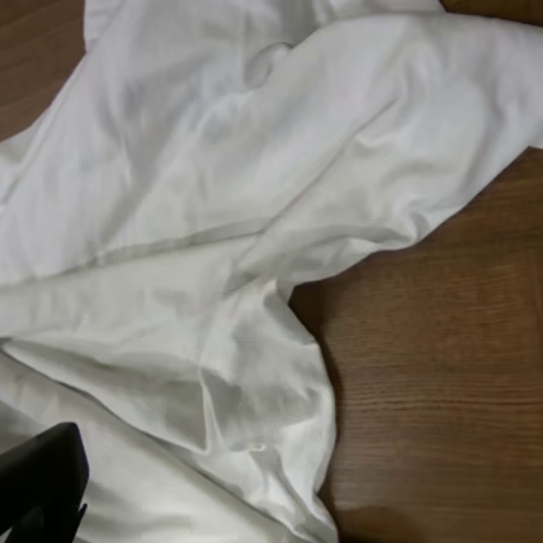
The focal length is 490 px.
To center the white garment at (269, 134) on the tool axis, the gripper moves 3 centimetres to the left and 3 centimetres up.
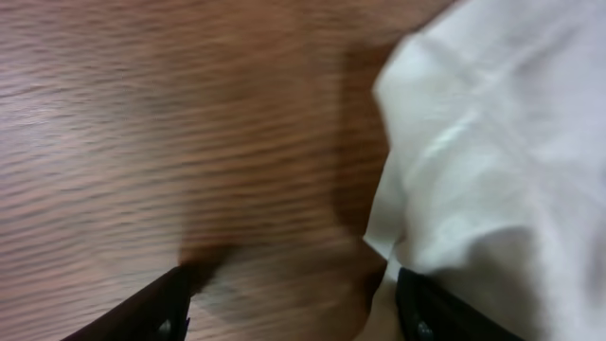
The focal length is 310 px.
To center the white garment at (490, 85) on the tool axis, the gripper moves 5 centimetres to the right and 6 centimetres up.
